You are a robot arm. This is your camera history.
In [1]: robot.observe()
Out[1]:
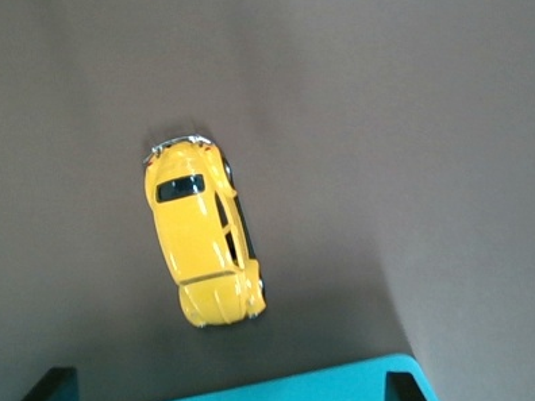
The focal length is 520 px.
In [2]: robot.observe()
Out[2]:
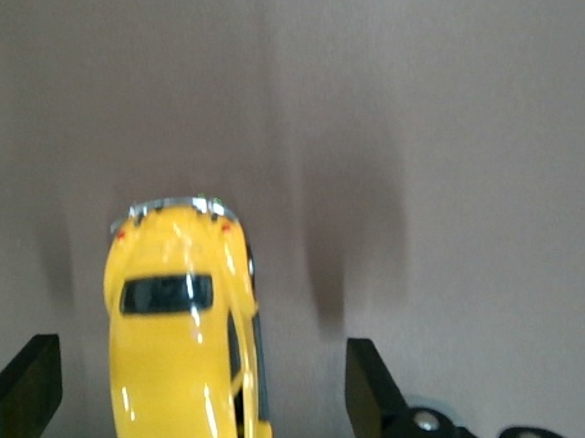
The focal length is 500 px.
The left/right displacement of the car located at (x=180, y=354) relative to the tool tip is 0.6 cm to the left.
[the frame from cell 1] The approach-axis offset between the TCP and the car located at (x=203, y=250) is 11.0 cm.
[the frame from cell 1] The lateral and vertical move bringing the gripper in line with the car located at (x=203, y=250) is 2.3 cm to the left and 1.7 cm up.
